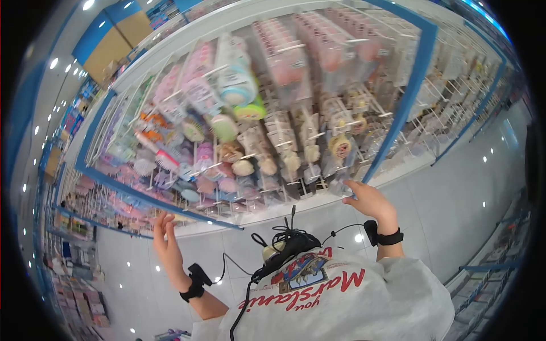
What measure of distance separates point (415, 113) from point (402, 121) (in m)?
0.336

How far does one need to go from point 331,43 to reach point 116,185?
99.8 cm

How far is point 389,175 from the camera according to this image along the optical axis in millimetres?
1149

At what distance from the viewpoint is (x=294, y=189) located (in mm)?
1164

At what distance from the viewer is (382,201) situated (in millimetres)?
324

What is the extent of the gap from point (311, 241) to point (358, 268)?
254mm

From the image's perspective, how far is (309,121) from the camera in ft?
1.688

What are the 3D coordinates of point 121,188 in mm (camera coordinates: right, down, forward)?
(-725, 113, 596)

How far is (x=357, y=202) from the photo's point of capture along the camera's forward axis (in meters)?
0.362

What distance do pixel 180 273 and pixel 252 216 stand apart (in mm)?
1082

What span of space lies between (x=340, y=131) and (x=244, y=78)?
0.362 m

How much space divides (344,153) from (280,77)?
0.411 m

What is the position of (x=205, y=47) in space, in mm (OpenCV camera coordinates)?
(-195, -340, 394)

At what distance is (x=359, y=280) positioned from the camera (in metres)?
0.200

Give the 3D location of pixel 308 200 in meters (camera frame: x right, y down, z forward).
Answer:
(0.284, 0.283, 1.337)

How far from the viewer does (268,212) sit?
4.470 ft

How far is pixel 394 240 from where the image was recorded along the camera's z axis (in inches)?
11.75

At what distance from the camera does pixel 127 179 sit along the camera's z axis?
62.5 centimetres
